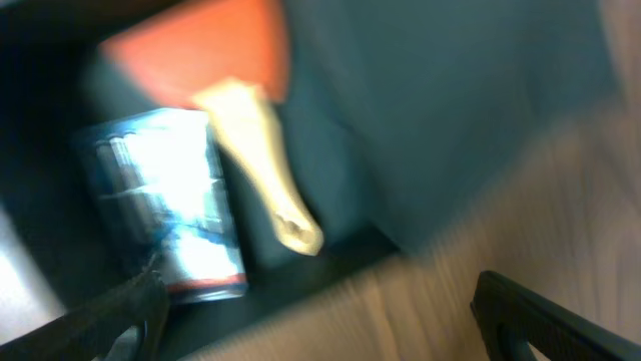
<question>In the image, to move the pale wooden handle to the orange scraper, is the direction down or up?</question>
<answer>Up.</answer>
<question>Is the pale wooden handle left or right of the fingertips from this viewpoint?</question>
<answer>Left.</answer>
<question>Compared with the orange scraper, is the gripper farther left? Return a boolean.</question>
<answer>False</answer>
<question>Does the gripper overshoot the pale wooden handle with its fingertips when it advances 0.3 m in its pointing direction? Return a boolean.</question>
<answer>True</answer>
